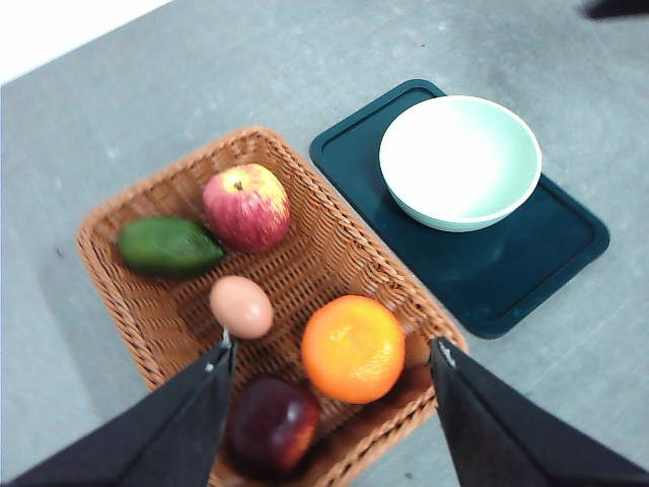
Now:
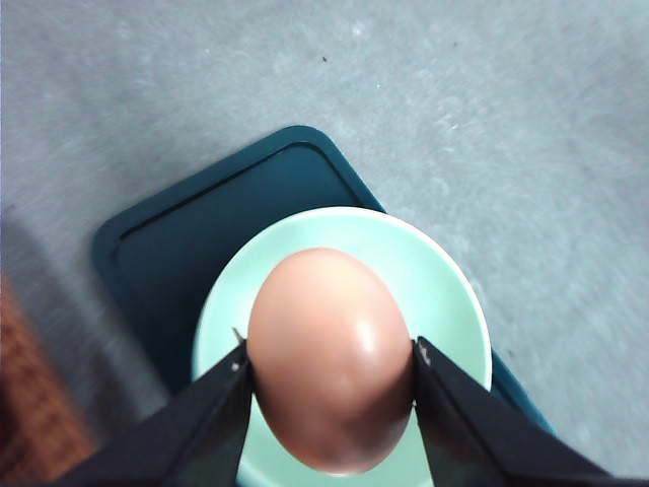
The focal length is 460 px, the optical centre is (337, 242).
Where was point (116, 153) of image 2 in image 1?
[313, 108]
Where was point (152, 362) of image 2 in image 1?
[349, 199]
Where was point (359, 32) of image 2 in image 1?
[443, 28]
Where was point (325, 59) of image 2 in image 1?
[423, 45]
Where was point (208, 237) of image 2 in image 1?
[369, 141]
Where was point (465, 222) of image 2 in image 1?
[527, 119]
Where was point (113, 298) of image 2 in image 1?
[323, 173]
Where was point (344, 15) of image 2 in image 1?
[432, 20]
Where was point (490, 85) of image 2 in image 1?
[535, 42]
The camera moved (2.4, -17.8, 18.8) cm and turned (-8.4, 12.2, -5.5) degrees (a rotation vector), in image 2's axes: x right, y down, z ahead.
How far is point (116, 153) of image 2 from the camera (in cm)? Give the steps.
Same point in image 1: (313, 108)
Lens distortion: small
With the camera's turn undone = (313, 108) rotated by (8.4, -12.2, 5.5) degrees = (226, 18)
Parallax in y = 18 - 153 = -135 px
Pixels from centre = 18 - 242 = -224 px
Depth = (focal length * move down - pixels from centre * move ahead) / parallax = (460 * (-17.8) - (-224) * 18.8) / (-135) = (-8188 - (-4211.2)) / (-135) = -3976.8 / (-135) = 29.5 cm
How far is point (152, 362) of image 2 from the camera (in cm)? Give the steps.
Same point in image 1: (349, 199)
Lens distortion: small
With the camera's turn undone = (349, 199) rotated by (8.4, -12.2, 5.5) degrees = (257, 125)
Parallax in y = 125 - 362 = -237 px
Pixels from centre = 125 - 242 = -117 px
Depth = (focal length * move down - pixels from centre * move ahead) / parallax = (460 * (-17.8) - (-117) * 18.8) / (-237) = (-8188 - (-2199.6)) / (-237) = -5988.4 / (-237) = 25.3 cm
